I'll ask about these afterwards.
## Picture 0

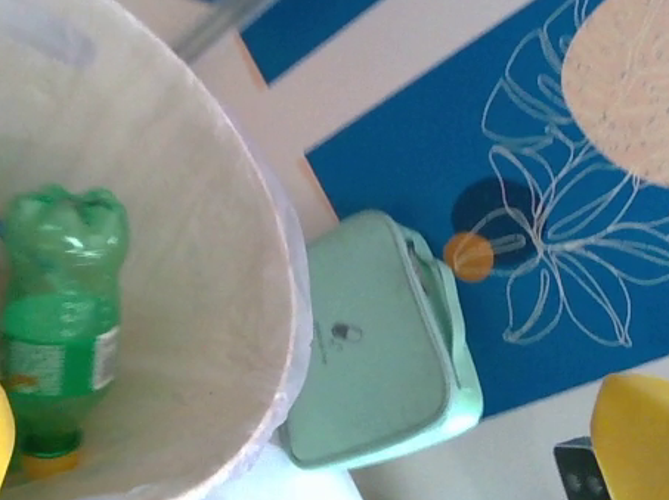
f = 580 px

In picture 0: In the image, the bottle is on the left.
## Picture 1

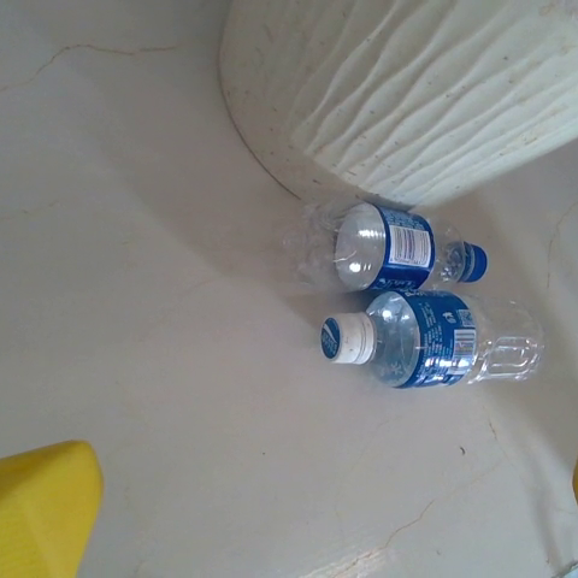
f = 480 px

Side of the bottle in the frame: right.
